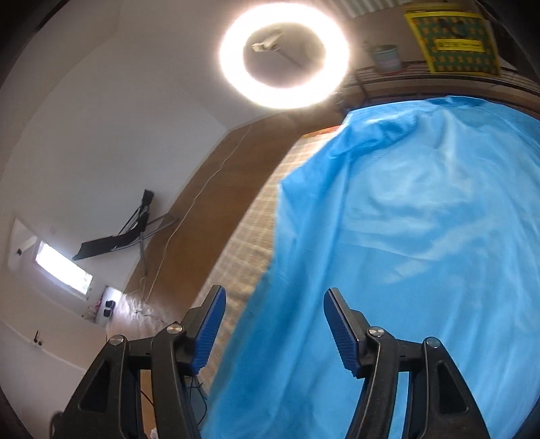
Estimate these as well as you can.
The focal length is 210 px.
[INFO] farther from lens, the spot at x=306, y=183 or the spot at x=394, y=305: The spot at x=306, y=183
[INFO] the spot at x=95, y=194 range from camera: 1.58m
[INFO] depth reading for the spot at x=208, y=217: 1.38m
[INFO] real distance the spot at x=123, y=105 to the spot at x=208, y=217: 1.76m
